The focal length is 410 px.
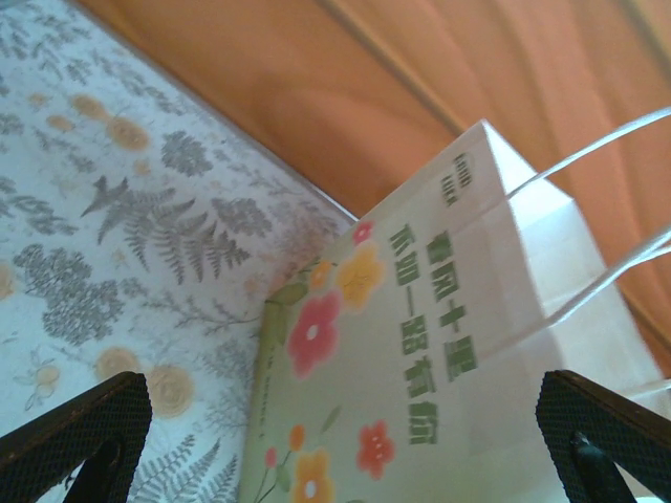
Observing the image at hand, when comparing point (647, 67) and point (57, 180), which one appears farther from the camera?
point (647, 67)

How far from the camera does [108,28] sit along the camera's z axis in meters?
0.465

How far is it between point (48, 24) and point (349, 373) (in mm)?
446

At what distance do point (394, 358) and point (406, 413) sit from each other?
3.2cm

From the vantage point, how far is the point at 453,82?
0.480 metres

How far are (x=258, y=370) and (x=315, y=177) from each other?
12.61 inches

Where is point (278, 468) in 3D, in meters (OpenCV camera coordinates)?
(-0.038, 0.144, 0.267)

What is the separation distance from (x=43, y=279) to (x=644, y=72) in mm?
607

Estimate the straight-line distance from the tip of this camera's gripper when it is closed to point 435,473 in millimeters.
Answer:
107

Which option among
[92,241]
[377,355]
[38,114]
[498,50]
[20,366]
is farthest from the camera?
[498,50]

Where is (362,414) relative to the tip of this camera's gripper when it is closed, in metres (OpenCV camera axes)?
(0.013, 0.058, 0.130)

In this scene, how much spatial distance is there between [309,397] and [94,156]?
0.939 ft

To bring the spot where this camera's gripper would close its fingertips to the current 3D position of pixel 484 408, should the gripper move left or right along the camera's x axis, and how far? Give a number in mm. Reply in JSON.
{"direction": "right", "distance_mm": 59}

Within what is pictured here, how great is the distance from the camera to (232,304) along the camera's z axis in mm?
385

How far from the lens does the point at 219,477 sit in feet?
0.994

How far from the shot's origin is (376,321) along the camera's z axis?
0.832 feet

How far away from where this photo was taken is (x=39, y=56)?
378mm

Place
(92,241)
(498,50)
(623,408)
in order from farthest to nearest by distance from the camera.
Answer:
1. (498,50)
2. (92,241)
3. (623,408)

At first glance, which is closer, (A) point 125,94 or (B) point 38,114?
(B) point 38,114

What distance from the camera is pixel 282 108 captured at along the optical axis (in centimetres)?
52.9

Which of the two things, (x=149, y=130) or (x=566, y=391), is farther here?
(x=149, y=130)

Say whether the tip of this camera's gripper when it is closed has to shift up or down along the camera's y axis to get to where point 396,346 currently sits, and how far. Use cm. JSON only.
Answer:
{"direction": "down", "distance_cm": 2.0}

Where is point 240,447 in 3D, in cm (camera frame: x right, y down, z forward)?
(-7.6, 15.7, 32.4)

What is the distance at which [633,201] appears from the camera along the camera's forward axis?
553 millimetres

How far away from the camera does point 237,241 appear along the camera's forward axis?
0.427 m

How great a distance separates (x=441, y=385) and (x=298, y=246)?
1.041ft

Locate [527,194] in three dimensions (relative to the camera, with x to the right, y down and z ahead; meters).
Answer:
(0.135, -0.039, 0.286)
